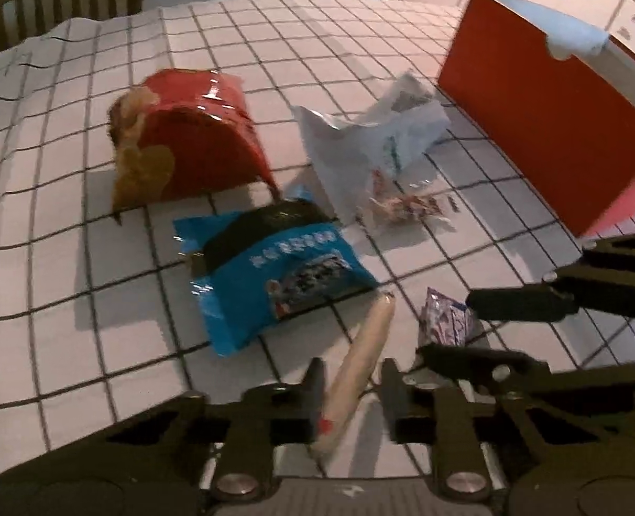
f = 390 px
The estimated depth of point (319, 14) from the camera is 40.6 centimeters.
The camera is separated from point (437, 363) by 16.2 centimeters.
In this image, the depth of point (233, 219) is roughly 16.9 centimeters.
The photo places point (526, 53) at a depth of 23.8 centimeters.
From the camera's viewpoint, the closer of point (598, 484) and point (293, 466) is point (598, 484).
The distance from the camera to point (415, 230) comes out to 22.6 centimeters.
